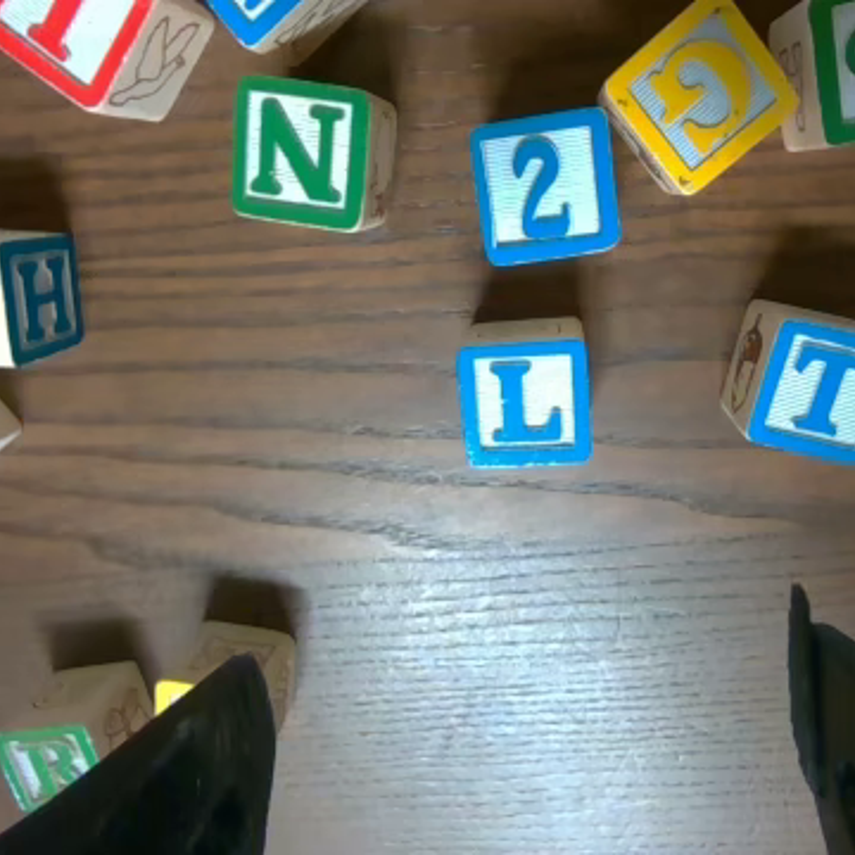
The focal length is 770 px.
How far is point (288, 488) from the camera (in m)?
0.22
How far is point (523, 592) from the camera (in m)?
0.23
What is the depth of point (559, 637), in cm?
23.3
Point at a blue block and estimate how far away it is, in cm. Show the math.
Position in the image: (832, 381)
Edges: (810, 455), (846, 330)
Size in pixels = sqrt((846 - 810)^2 + (455 - 330)^2) = 130 px
True size ≈ 3.0 cm
Distance from the camera = focal length * true size / size in pixels = 770 * 3.0 / 130 = 17.8 cm
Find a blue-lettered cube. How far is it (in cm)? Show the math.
Position in the image: (547, 188)
Edges: (536, 118), (556, 256)
Size in pixels = sqrt((556 - 536)^2 + (256 - 118)^2) = 139 px
True size ≈ 2.9 cm
Distance from the camera = focal length * true size / size in pixels = 770 * 2.9 / 139 = 16.1 cm
